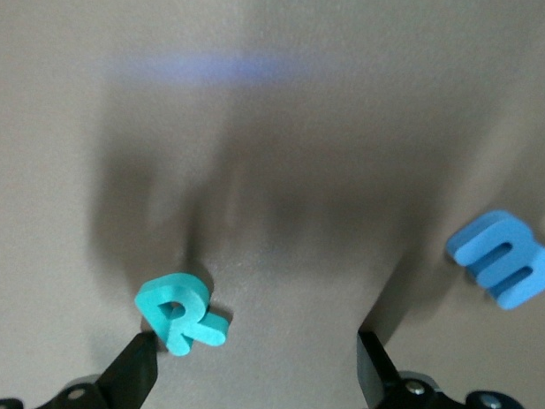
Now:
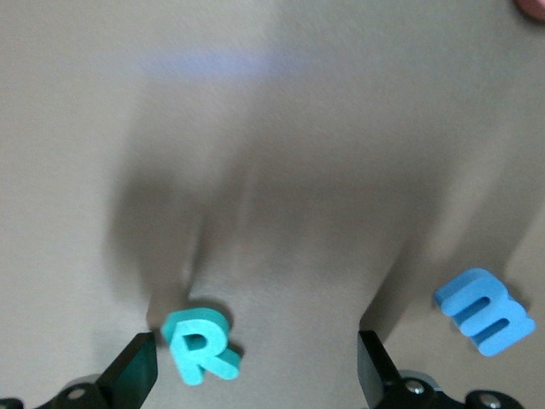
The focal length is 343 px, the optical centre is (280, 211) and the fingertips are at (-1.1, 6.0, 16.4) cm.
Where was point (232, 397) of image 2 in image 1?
[228, 361]
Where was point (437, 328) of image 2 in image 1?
[451, 281]
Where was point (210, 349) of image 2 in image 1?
[190, 316]
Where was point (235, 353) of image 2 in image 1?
[220, 318]
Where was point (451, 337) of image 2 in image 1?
[467, 289]
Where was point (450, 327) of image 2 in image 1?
[465, 278]
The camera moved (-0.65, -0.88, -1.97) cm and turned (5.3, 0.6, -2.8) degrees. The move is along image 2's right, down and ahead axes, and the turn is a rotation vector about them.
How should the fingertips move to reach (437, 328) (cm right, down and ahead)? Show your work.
Same point in image 1: (451, 281)
Lens distortion: small
With the camera's turn undone = (451, 281) rotated by (-5.3, -0.6, 2.8) degrees = (446, 323)
Disparity in x = 446 - 437 = 9 px, too small to triangulate
Depth by eye ≈ 14.4 cm
Right of the camera = (x - centre x) · depth / focal length = (437 - 280) · 14.4 / 343 = 6.6 cm
Down from the camera = (y - centre y) · depth / focal length = (328 - 211) · 14.4 / 343 = 4.9 cm
From the fingertips = (right, down, depth) - fingertips = (6.6, 4.9, 14.4) - (-1.1, 6.0, 16.4) = (7.7, -1.1, -2.0) cm
Would closing now pinch that exact spot? no
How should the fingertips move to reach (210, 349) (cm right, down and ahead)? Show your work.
Same point in image 1: (190, 316)
Lens distortion: small
With the camera's turn undone = (190, 316) rotated by (-5.3, -0.6, 2.8) degrees = (177, 347)
Disparity in x = 177 - 210 = -33 px
Pixels from centre = 177 - 280 = -103 px
Depth = (focal length · move right - pixels from centre · move ahead) / disparity = (343 · (-0.65) - (-103) · (-1.97)) / (-33) = (-222.95 - 202.91) / (-33) = -425.86 / (-33) = 12.9 cm
Right of the camera = (x - centre x) · depth / focal length = (210 - 280) · 12.9 / 343 = -2.6 cm
Down from the camera = (y - centre y) · depth / focal length = (349 - 211) · 12.9 / 343 = 5.2 cm
From the fingertips = (right, down, depth) - fingertips = (-2.6, 5.2, 12.9) - (-1.1, 6.0, 16.4) = (-1.5, -0.8, -3.5) cm
Would closing now pinch that exact spot? maybe
